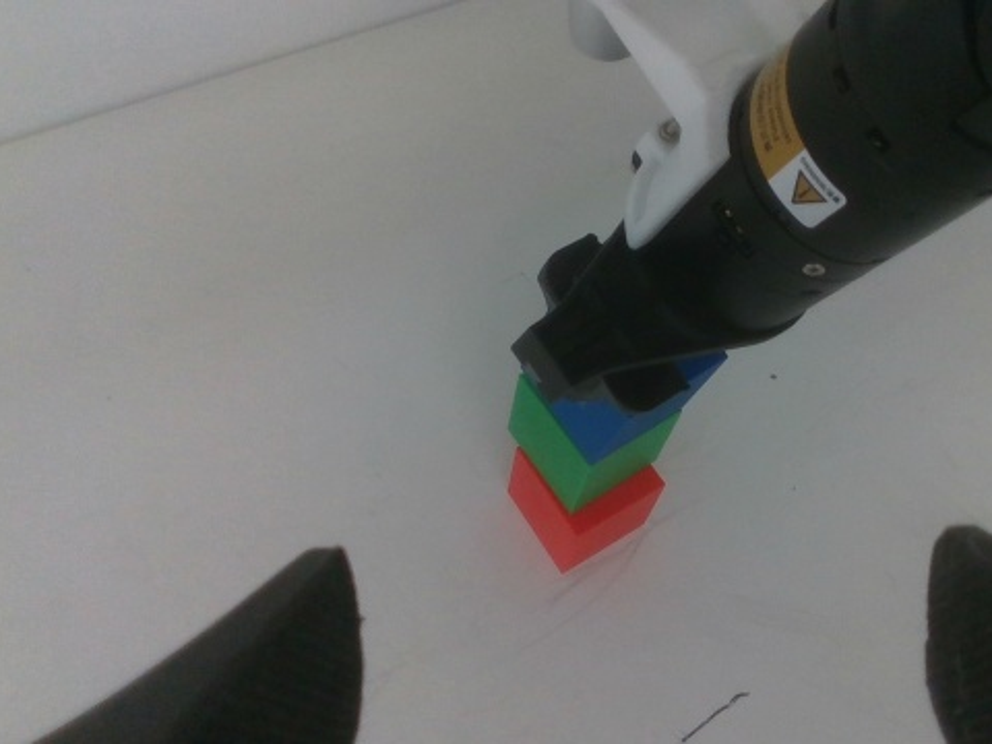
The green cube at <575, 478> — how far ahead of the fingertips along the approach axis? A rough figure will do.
It's 10 in.
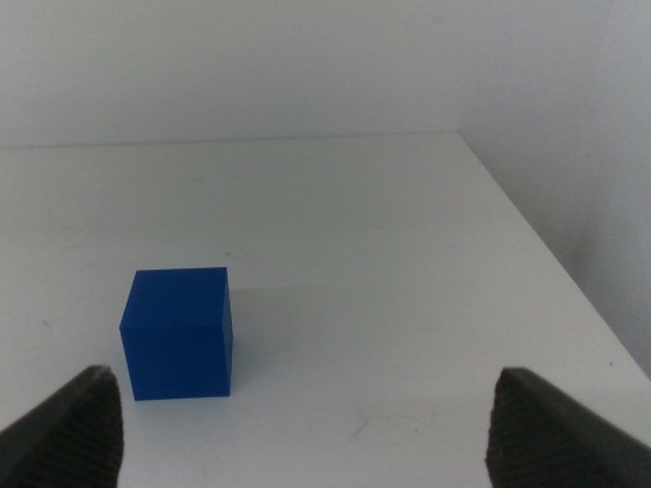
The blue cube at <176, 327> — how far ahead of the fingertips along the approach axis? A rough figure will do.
It's 6 in.
